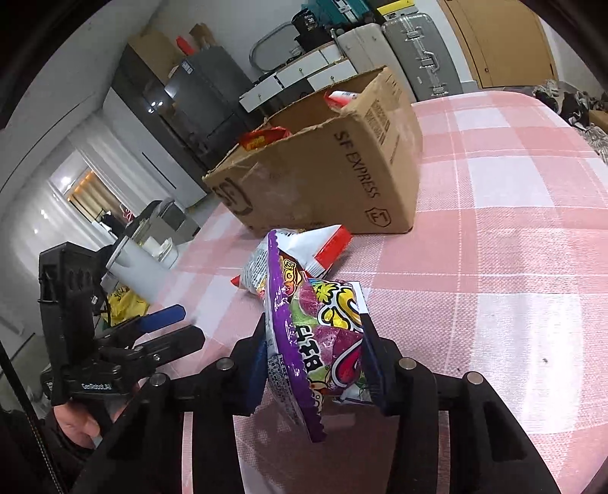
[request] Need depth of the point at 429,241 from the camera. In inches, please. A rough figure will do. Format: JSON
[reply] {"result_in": 6}
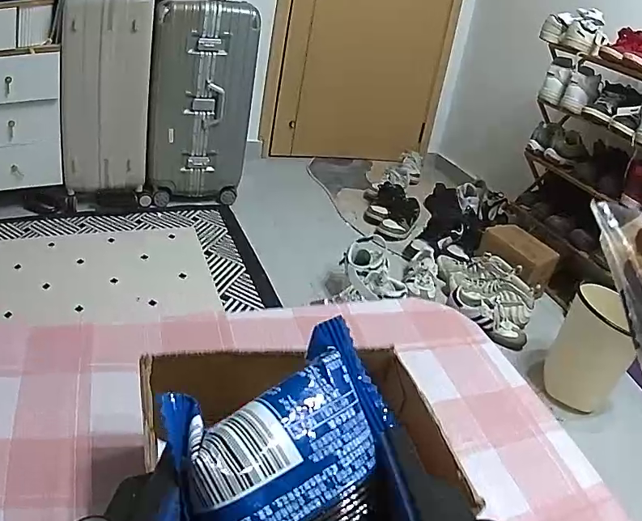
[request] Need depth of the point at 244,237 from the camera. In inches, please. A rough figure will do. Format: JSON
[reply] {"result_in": 67}
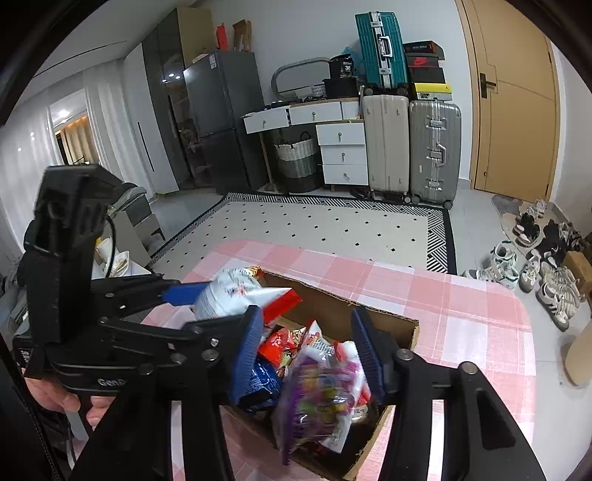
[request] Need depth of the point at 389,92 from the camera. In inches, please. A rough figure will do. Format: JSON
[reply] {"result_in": 47}
